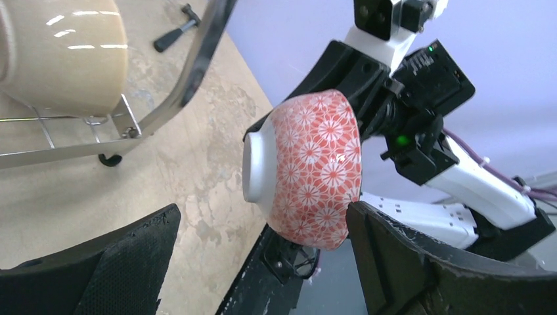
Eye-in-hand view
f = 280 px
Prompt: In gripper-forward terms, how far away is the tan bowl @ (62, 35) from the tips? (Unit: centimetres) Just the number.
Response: 10.9

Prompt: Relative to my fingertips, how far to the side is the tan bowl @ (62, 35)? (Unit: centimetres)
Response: left by 14.2

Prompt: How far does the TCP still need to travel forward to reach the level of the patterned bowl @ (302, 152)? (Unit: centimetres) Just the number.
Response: 2.8

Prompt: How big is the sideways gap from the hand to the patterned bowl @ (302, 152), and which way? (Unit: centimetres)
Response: right by 1.9

